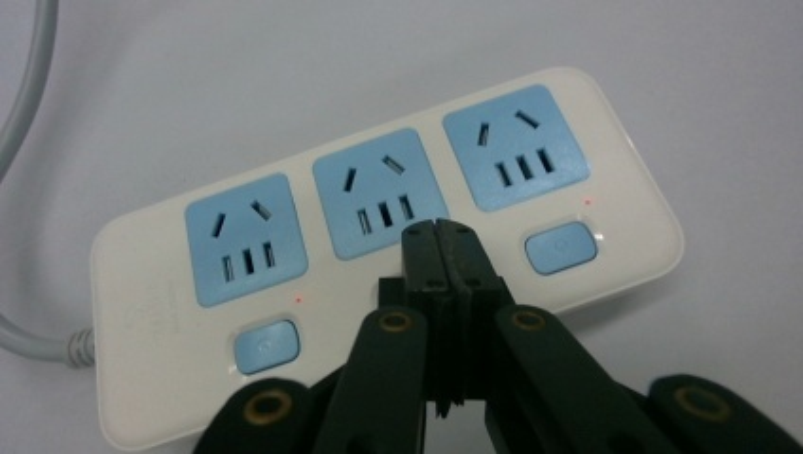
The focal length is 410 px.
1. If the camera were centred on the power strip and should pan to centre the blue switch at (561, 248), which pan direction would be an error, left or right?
Left
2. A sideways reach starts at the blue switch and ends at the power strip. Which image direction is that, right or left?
Left
